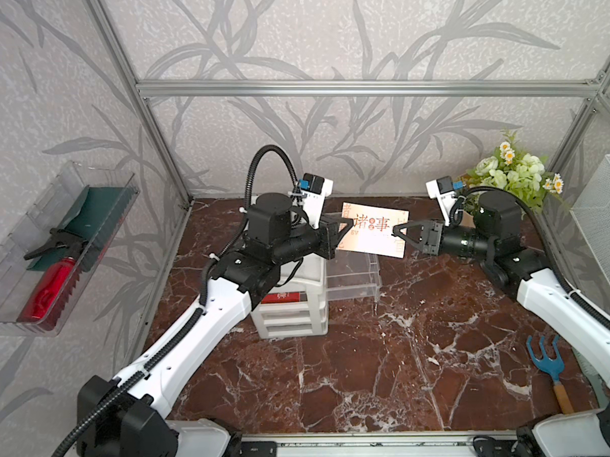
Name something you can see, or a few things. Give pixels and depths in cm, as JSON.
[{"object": "green card in bin", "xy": [105, 210], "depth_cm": 69.8}, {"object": "red brush in bin", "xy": [51, 289], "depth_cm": 59.8}, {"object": "black clamp in bin", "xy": [59, 239], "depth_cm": 67.2}]
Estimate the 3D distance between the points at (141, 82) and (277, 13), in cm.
39.7
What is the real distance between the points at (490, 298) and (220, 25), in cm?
95.2
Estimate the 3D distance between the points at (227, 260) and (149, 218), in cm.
64.7
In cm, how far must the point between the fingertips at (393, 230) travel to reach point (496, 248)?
20.0
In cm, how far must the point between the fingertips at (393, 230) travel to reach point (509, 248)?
21.5
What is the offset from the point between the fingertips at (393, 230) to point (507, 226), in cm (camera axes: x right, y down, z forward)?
16.7, -0.6, -14.1
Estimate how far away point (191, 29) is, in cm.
87.0
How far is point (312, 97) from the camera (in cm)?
101.4
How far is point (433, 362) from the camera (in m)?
0.886
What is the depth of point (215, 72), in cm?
94.6
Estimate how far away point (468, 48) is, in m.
0.914
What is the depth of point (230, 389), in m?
0.847
